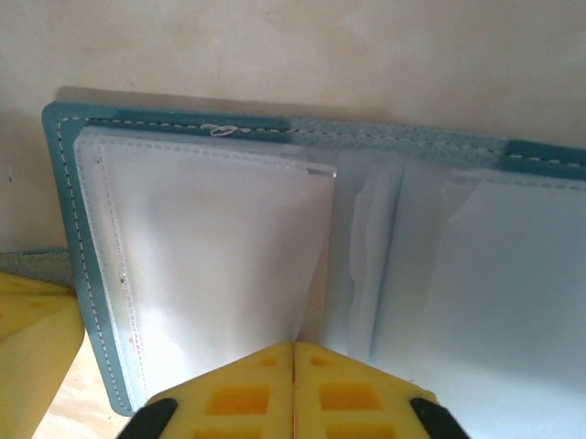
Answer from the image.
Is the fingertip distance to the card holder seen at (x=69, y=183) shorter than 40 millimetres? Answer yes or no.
no
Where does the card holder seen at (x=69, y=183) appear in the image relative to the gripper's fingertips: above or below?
above
